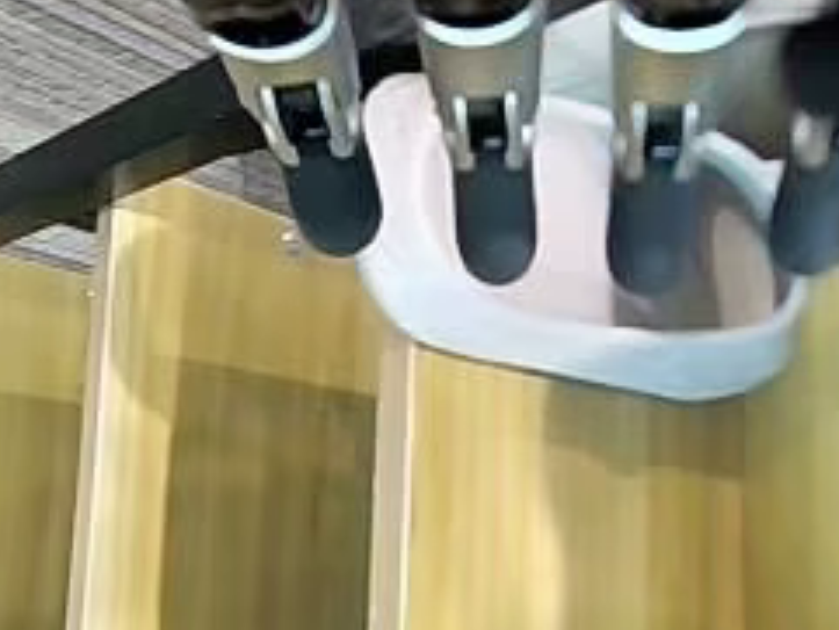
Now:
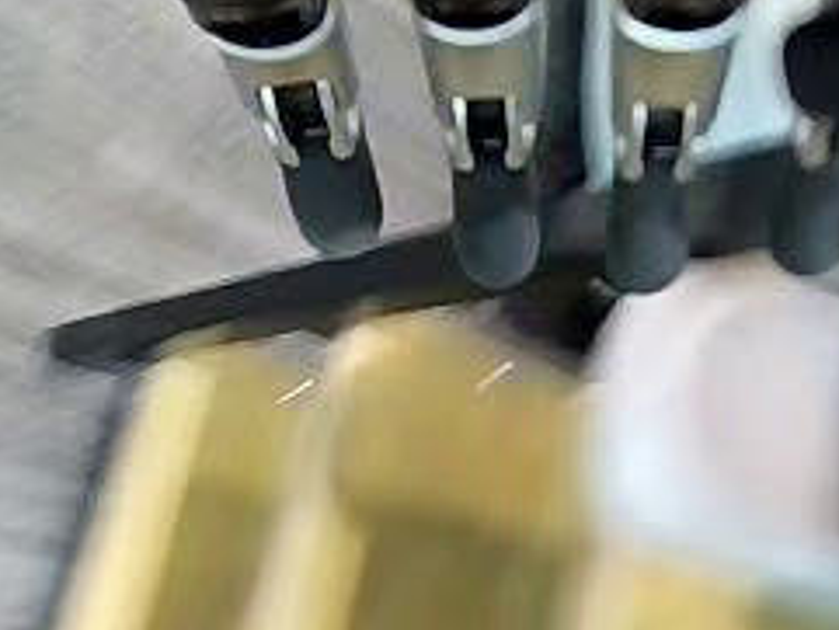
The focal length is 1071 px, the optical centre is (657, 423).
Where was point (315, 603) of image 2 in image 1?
[128, 487]
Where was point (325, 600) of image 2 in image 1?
[138, 482]
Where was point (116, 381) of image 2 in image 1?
out of view
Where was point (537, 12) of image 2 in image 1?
on the gripper
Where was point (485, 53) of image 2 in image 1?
on the gripper
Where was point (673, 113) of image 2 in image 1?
on the gripper
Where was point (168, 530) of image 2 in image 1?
out of view
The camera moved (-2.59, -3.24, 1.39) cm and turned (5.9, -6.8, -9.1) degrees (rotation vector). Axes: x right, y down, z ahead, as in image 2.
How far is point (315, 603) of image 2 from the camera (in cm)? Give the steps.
In image 1: (128, 487)
Lens distortion: small
Corrected for the turn = (128, 487) rotated by (-5.9, 6.8, 9.1) degrees = (263, 521)
Shift in y = 521 - 603 = -82 px
Pixels from centre = 521 - 423 = 98 px
Depth = (focal length * move down - pixels from centre * move ahead) / shift = (1071 * (-3.24) - 98 * 1.39) / (-82) = (-3470.04 - 136.22) / (-82) = -3606.26 / (-82) = 44.0 cm
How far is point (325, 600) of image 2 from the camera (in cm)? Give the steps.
In image 1: (138, 482)
Lens distortion: small
Corrected for the turn = (138, 482) rotated by (-5.9, 6.8, 9.1) degrees = (273, 518)
Shift in y = 518 - 600 = -82 px
Pixels from centre = 518 - 423 = 95 px
Depth = (focal length * move down - pixels from centre * move ahead) / shift = (1071 * (-3.24) - 95 * 1.39) / (-82) = (-3470.04 - 132.05) / (-82) = -3602.09 / (-82) = 43.9 cm
